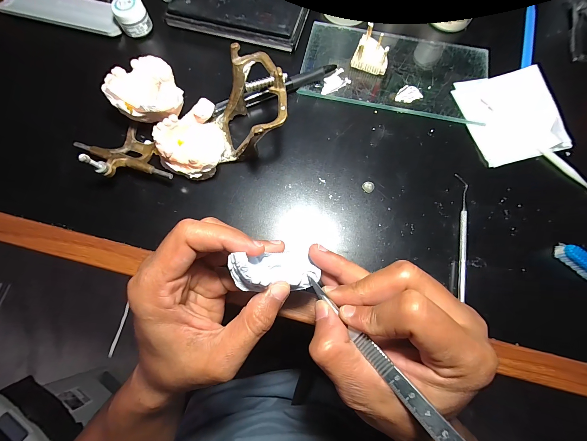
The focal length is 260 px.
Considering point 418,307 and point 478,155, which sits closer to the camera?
point 418,307

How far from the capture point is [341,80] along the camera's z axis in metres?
0.281

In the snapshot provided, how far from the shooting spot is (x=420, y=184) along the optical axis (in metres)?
0.253

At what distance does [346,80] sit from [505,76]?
0.558 ft

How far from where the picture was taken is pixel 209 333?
0.530 feet

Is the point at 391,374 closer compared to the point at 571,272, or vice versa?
the point at 391,374

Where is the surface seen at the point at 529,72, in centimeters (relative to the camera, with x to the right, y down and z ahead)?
(25.0, -15.7, 27.6)

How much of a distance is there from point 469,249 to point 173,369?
24.5cm

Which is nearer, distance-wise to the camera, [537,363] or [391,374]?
[391,374]

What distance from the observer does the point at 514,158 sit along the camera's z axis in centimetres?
25.8

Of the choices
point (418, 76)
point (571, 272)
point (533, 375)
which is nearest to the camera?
point (533, 375)

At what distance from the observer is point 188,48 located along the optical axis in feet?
1.374

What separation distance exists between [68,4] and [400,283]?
1.539 feet

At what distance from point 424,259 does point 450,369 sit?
4.64 inches

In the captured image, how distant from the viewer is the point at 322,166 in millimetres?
258

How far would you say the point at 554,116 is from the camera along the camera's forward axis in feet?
0.859

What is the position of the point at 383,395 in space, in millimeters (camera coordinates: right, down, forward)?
(49, 96, 143)

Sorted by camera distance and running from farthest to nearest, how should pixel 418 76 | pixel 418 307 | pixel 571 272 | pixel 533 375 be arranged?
pixel 418 76 → pixel 571 272 → pixel 533 375 → pixel 418 307

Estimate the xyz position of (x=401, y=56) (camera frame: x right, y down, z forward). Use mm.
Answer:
(120, -183, 291)

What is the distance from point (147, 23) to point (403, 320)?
1.270ft

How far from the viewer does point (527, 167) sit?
0.835ft

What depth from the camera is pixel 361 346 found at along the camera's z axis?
6.02 inches

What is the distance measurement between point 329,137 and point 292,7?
160 millimetres
